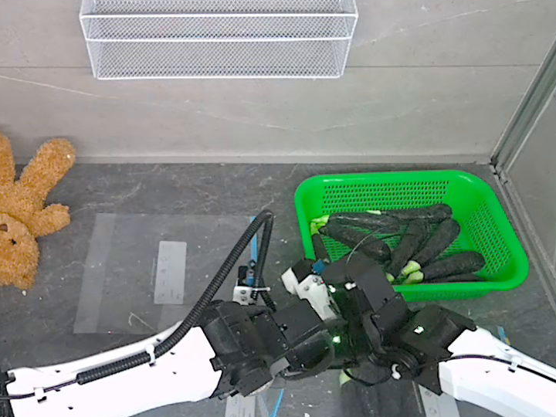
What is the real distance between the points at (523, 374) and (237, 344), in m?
0.263
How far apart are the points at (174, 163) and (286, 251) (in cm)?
32.1
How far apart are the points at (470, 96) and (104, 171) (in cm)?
77.7
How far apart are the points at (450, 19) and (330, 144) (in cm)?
34.5
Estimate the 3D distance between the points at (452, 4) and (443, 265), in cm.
46.5
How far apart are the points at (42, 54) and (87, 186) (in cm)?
28.2
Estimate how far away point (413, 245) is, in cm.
105.1
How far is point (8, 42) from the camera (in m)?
1.041
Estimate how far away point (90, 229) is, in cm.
112.3
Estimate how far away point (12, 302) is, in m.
1.012
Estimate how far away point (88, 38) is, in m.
0.899
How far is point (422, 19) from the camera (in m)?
1.016
